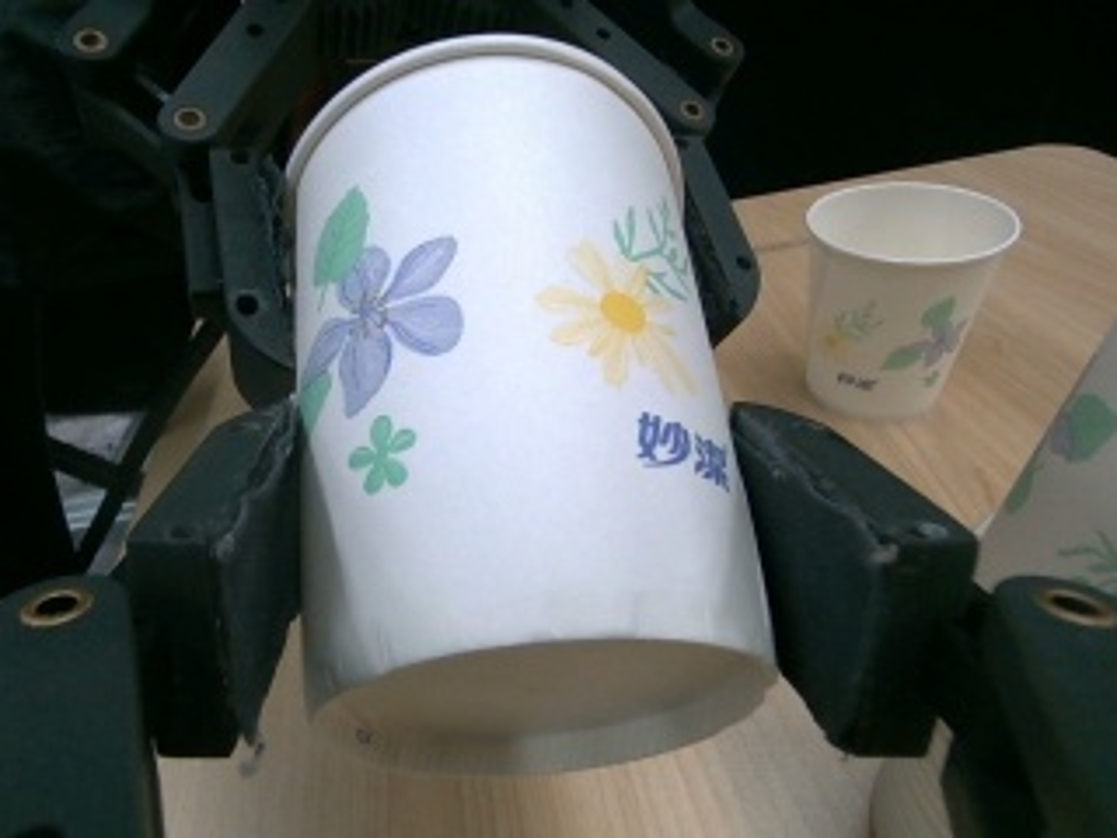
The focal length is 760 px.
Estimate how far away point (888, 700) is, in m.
0.069
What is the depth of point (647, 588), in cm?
6.8
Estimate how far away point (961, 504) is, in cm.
28.1
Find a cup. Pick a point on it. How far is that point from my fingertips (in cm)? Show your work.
Where the fingertips would meet: at (511, 463), depth: about 11.2 cm
Cup: at (514, 385), depth: about 7.4 cm
Ahead = object depth - fingertip depth = 7.4 - 11.2 = -3.8 cm
Right of the fingertips: about -0.3 cm
Down from the fingertips: about -1.0 cm
Total distance = sqrt(ahead^2 + right^2 + down^2) = sqrt((-3.8)^2 + (-0.3)^2 + (-1.0)^2) = 3.9 cm
